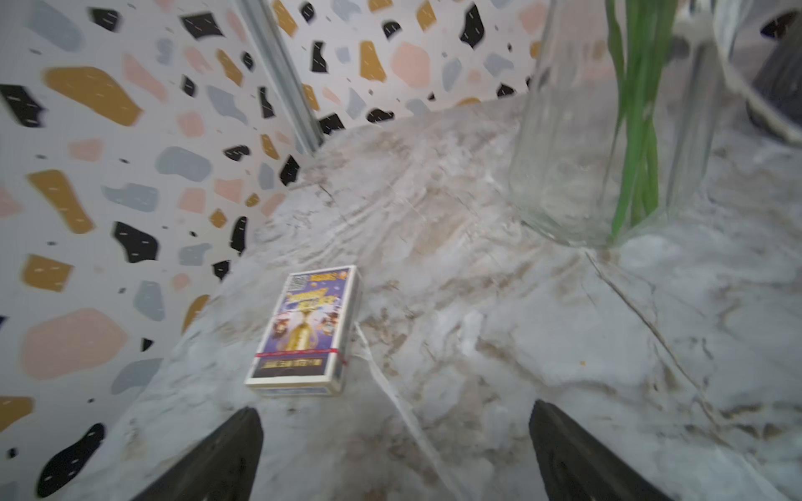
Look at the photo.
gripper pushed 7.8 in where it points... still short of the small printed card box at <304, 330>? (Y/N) N
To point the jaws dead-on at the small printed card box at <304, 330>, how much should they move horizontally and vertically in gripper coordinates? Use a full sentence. The in-plane displacement from the gripper axis to the small printed card box at <304, 330> amounts to 2.5 in to the left and 1.6 in down.
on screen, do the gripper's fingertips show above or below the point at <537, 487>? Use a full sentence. In the photo, the gripper's fingertips are above the point at <537, 487>.
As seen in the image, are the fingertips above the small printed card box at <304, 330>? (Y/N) N.
